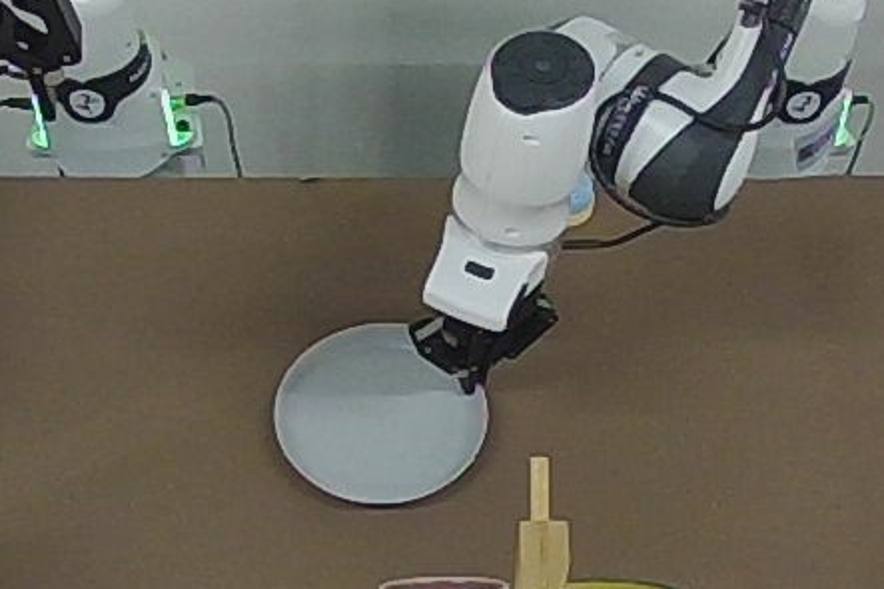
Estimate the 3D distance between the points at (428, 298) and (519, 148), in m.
0.138
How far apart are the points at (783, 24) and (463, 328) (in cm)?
33.6
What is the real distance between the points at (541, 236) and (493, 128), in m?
0.103
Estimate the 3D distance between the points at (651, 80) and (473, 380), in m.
0.322
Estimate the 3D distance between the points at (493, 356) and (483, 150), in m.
0.260
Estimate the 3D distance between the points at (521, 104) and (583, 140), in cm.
5.7
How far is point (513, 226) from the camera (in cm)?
86.6
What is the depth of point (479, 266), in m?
0.885
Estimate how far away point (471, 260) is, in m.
0.888
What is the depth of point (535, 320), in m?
1.031
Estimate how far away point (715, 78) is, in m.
0.844
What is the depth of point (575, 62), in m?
0.800
